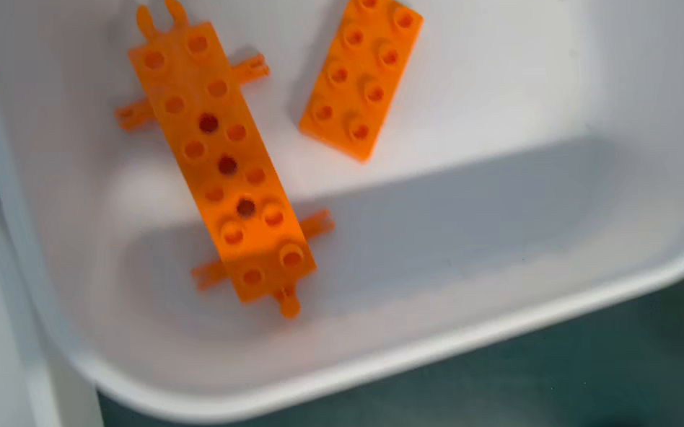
the point at (542, 367) z distance from camera (millimetres) = 223
the orange studded brick seen at (363, 71) → the point at (602, 410) length (millimetres) = 193
the point at (553, 146) → the point at (140, 184) length (millimetres) = 182
